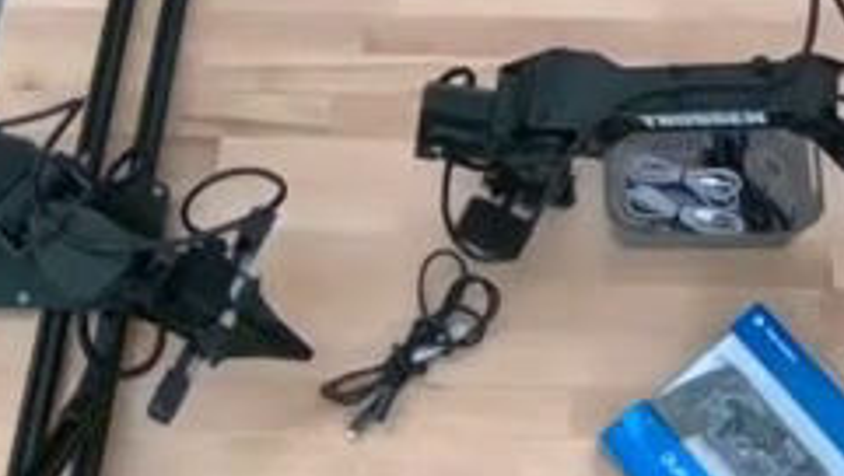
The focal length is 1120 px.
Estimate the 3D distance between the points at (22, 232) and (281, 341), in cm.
21.6
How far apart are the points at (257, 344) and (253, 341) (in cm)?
0.4
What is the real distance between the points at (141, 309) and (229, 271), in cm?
8.8
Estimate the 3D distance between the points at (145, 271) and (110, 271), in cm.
7.6
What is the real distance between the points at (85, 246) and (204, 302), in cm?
9.3
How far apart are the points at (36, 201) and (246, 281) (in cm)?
17.0
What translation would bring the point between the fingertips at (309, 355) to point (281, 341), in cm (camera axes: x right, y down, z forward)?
-2.4, -1.1, 0.2
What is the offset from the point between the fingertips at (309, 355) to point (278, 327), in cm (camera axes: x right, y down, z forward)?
-2.3, -2.6, -1.3
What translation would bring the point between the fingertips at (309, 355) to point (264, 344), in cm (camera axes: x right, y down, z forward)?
-3.1, -1.3, -2.2
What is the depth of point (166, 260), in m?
0.873
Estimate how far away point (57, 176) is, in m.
0.860
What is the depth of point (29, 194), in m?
0.852
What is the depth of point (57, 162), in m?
0.873
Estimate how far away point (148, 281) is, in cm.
86.4
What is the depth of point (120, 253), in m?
0.795
